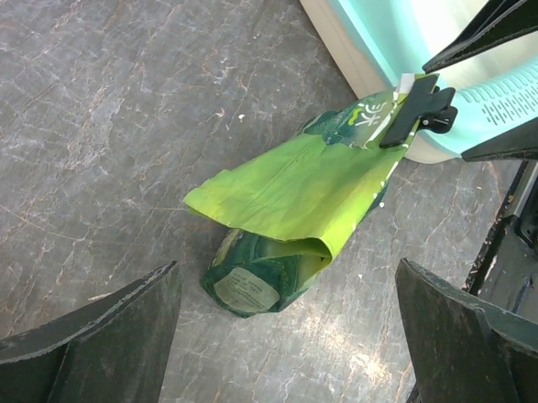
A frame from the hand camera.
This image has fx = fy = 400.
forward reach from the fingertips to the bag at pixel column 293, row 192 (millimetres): 103
